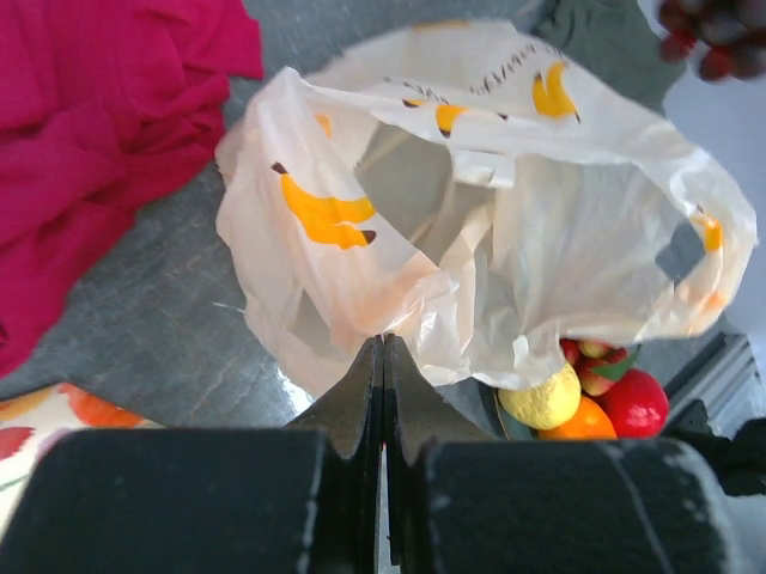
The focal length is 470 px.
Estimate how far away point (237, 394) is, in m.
0.354
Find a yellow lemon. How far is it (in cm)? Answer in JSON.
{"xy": [543, 407], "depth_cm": 41.4}
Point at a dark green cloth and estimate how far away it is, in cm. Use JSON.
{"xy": [607, 36], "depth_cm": 62.2}
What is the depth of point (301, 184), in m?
0.191
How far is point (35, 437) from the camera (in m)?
0.257
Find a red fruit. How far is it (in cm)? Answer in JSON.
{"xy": [637, 407], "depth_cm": 48.5}
